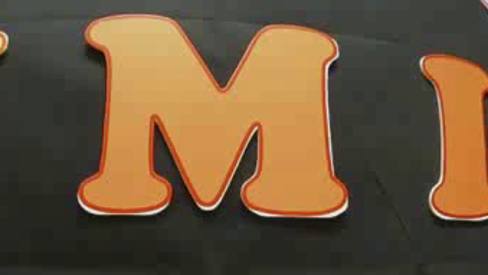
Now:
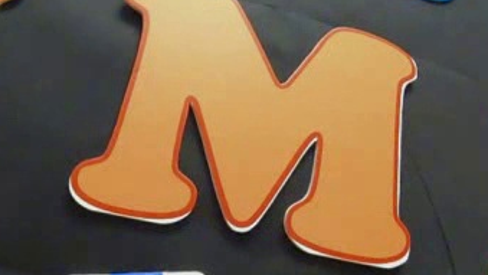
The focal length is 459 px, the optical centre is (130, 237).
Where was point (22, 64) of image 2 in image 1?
[19, 111]
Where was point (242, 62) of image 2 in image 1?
[188, 78]
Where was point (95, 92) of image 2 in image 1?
[80, 125]
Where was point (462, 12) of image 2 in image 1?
out of view
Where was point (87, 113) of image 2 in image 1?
[79, 141]
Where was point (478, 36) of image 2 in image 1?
out of view
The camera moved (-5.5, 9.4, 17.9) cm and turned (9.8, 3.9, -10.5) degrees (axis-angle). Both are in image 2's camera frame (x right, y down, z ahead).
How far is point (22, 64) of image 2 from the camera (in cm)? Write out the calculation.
Same point in image 1: (19, 111)
Lens distortion: too large to triangulate
Depth by eye: about 48.2 cm
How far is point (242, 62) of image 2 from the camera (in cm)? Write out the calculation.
Same point in image 1: (188, 78)
Lens distortion: too large to triangulate
Depth by eye: about 50.2 cm
